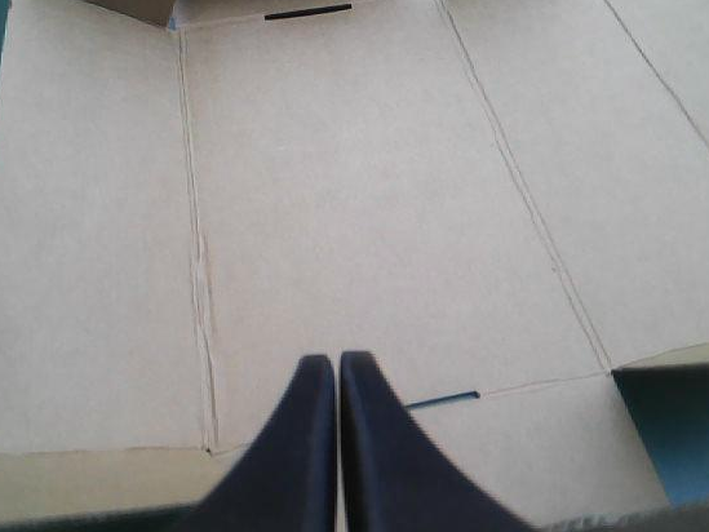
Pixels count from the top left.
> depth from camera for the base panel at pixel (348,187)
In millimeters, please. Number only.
350
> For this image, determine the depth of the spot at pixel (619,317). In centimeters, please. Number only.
31.5
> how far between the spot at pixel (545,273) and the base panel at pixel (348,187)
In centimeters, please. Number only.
11.2
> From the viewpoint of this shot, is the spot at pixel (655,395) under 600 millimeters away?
Yes.
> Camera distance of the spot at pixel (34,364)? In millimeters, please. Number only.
266
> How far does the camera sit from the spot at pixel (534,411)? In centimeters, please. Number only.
29.1
